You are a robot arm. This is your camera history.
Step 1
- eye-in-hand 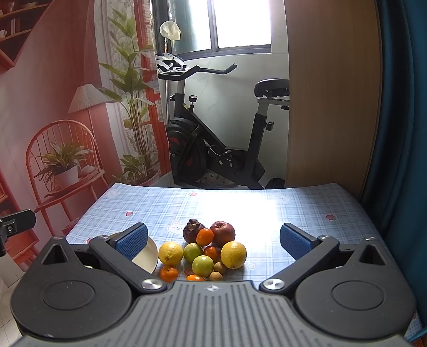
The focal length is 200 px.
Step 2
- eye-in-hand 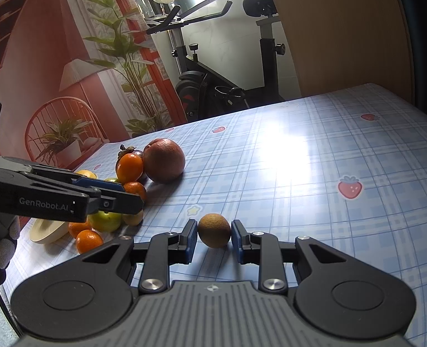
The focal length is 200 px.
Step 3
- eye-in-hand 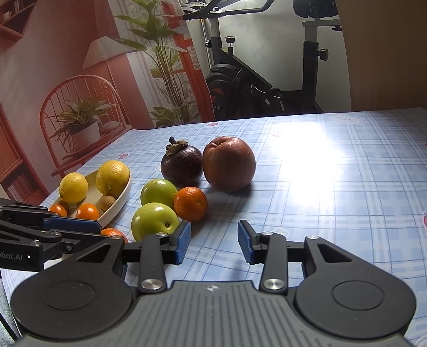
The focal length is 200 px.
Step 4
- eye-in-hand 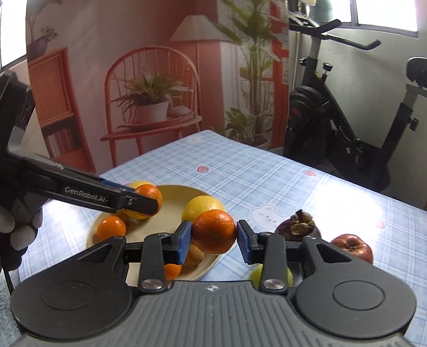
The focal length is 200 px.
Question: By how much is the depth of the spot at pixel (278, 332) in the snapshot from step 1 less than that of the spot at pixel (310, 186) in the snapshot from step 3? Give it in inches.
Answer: 6.9

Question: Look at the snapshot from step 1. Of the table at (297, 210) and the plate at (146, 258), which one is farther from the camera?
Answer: table

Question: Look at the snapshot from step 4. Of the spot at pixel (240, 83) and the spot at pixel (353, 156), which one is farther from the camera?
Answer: spot at pixel (240, 83)

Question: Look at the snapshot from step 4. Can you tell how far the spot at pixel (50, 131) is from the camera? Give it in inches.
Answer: 26.9

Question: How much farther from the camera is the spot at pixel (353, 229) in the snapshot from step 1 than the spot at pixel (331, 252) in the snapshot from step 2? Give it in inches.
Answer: 15.3

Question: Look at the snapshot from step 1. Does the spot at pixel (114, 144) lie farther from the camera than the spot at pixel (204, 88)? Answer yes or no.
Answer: No

